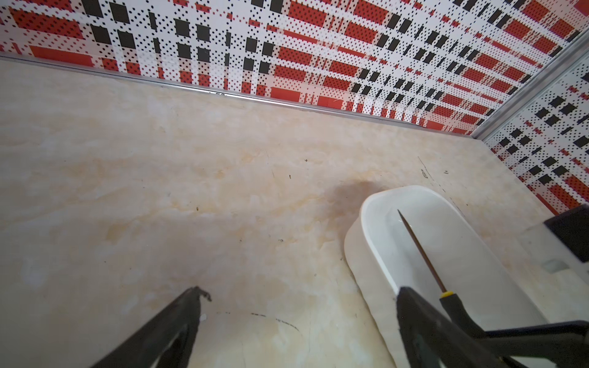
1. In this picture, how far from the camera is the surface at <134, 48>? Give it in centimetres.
33.6 centimetres.
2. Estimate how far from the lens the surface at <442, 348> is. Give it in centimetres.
6.5 centimetres.
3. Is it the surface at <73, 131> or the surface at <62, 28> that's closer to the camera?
The surface at <73, 131>.
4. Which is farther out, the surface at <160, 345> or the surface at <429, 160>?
The surface at <429, 160>.
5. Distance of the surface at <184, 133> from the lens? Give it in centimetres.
30.9 centimetres.
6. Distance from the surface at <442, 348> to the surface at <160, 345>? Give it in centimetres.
9.3 centimetres.
